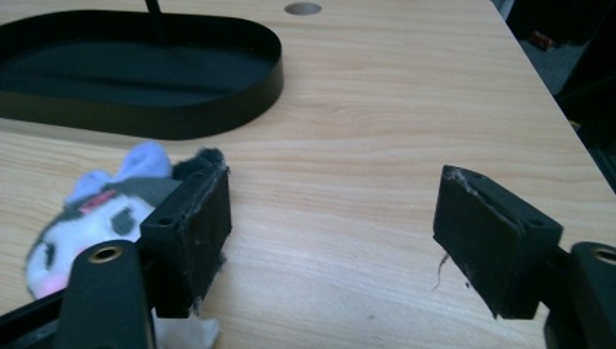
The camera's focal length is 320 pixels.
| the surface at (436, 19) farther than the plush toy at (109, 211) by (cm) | 26.5 |
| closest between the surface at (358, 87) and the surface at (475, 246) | surface at (475, 246) |
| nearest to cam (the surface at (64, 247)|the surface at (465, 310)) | surface at (64, 247) |
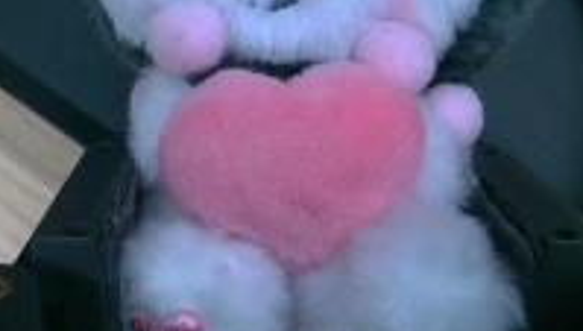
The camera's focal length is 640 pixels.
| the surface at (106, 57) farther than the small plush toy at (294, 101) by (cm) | 12.6 |
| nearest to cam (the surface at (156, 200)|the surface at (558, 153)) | surface at (156, 200) |
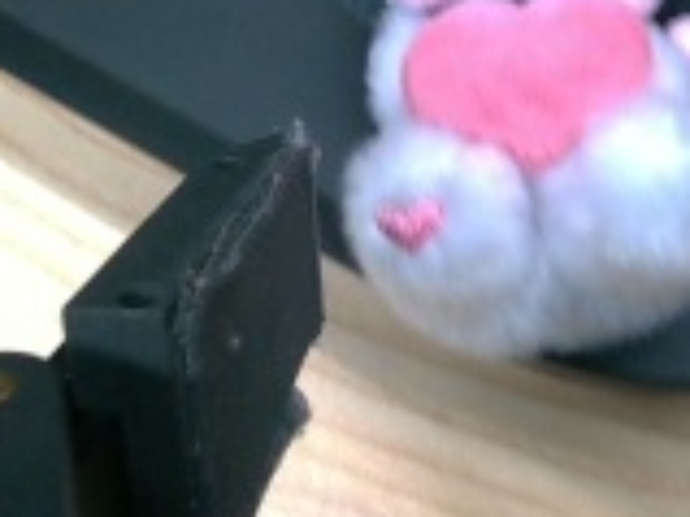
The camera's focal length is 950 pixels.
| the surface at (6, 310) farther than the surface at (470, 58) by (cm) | 6.8 |
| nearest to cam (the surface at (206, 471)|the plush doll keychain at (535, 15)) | surface at (206, 471) |
